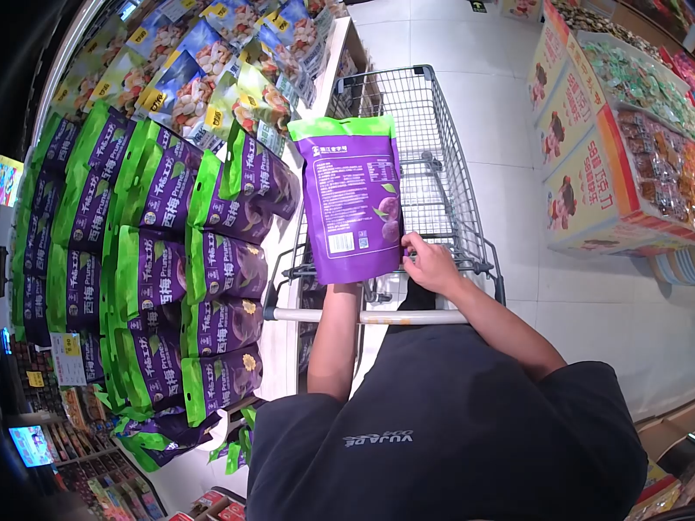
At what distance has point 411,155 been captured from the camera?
0.993 metres

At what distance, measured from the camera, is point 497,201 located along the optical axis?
1358 mm

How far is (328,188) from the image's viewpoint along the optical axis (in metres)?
0.413

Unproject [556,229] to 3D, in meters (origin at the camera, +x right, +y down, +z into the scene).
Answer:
(1.060, -0.166, 1.047)

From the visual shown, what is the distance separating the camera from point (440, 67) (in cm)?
147.4

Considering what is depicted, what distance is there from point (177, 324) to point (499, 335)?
2.301 ft

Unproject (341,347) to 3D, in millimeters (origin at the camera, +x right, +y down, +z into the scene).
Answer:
(-12, 150, 444)

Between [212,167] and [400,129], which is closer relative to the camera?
[212,167]

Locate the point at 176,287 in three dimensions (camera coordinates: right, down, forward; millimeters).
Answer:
(-399, 59, 527)

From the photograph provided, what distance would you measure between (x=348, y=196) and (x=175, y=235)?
440 mm

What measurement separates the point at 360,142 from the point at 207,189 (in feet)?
1.274

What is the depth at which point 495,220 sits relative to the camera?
1.358 metres

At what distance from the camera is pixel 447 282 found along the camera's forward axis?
0.436 metres

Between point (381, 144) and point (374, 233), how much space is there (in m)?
0.163

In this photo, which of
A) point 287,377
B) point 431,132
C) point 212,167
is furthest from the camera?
point 431,132

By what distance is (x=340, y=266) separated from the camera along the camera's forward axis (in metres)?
0.441

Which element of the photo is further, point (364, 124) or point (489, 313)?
point (364, 124)

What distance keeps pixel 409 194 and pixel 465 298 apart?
66.1 cm

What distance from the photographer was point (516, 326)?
363mm

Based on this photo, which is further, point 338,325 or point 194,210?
point 194,210

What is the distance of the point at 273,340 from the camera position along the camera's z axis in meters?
0.748

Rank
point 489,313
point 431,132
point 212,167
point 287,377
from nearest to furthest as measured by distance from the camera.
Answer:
point 489,313 → point 212,167 → point 287,377 → point 431,132

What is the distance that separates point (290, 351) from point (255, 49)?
0.925m
